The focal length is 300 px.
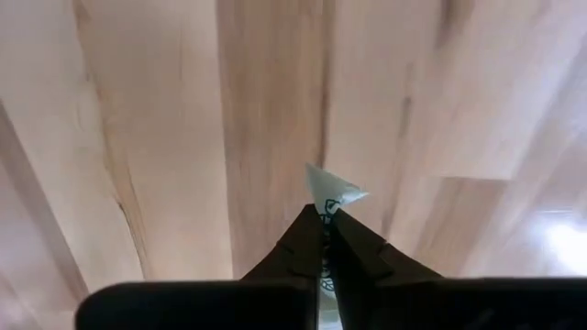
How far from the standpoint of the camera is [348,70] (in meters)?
0.108

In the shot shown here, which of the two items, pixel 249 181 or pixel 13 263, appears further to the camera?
pixel 13 263

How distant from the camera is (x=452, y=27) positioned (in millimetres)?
100

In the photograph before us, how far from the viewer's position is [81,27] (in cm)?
10.2

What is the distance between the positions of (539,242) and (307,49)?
0.149m

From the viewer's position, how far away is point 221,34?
0.335ft

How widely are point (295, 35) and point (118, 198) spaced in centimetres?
10.9

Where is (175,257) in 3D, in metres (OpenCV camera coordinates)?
(-0.066, 0.048, 0.157)

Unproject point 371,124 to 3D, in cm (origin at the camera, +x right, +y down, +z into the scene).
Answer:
(2.9, -1.7, 11.8)

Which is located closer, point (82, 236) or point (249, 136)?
point (249, 136)

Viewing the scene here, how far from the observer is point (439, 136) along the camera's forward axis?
0.120 meters

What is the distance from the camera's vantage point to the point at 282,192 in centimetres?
13.5

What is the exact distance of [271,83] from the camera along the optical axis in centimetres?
11.0

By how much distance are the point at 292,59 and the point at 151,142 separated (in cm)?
6.8

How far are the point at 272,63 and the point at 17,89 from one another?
0.099 m

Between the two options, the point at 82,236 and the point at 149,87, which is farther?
the point at 82,236

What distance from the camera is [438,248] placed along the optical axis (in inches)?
5.95

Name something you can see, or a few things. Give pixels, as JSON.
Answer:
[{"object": "sachet", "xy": [329, 194]}]
